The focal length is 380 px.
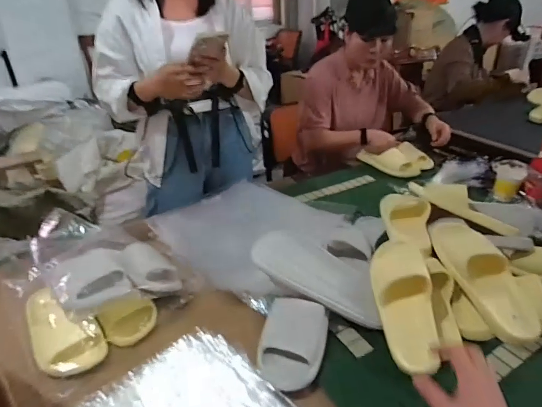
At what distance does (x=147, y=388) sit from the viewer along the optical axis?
1.950 ft

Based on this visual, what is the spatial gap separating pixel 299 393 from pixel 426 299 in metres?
0.273

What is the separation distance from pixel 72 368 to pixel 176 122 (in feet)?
2.282

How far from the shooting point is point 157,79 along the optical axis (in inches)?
39.29

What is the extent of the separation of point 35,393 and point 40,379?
1.24 inches

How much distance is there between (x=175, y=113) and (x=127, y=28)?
26.5cm

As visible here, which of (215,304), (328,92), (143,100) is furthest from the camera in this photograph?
(328,92)

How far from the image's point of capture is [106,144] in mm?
2671

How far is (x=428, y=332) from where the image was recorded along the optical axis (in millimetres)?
634

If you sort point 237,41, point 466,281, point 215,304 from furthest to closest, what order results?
point 237,41 → point 215,304 → point 466,281

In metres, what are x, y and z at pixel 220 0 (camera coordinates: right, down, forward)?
(-0.154, -0.624, 1.130)

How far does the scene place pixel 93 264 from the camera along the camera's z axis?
796 mm

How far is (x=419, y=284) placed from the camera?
2.195 ft

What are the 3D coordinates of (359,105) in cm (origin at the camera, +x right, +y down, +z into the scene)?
(40.6, -45.0, 169.2)

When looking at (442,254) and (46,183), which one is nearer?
(442,254)

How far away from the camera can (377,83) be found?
169.8 centimetres

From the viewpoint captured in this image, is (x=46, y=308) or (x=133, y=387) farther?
(x=46, y=308)

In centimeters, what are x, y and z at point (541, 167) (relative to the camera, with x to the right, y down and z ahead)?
(97.7, -13.1, 132.8)

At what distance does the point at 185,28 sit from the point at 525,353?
3.740 ft

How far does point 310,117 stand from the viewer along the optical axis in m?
1.544

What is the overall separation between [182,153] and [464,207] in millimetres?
819

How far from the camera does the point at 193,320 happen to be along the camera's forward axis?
2.627 ft

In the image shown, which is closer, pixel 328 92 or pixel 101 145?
pixel 328 92
